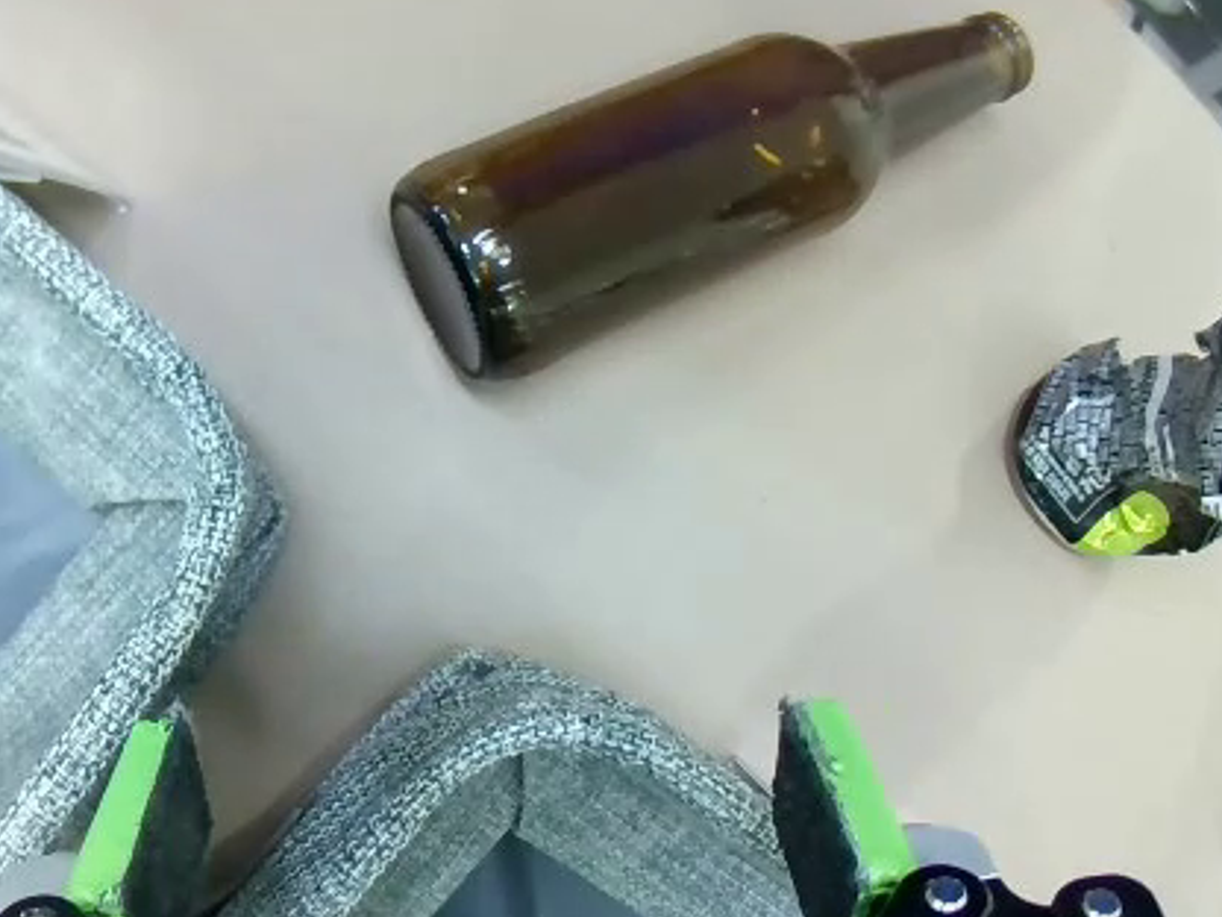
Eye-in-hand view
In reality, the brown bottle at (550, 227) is 48 mm wide.
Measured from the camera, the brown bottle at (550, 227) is 226 mm away.
